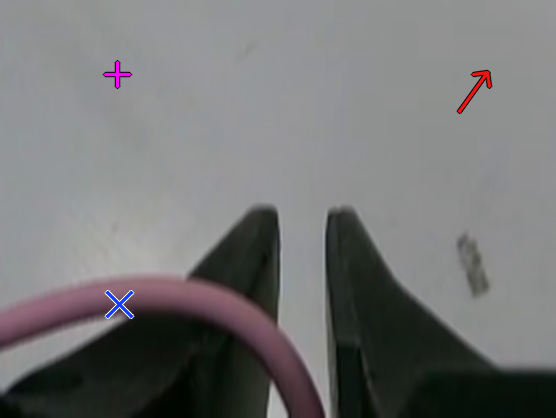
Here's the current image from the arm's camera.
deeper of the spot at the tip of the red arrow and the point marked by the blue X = The spot at the tip of the red arrow
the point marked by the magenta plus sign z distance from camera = 18.8 inches
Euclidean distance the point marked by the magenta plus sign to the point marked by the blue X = 15.4 inches
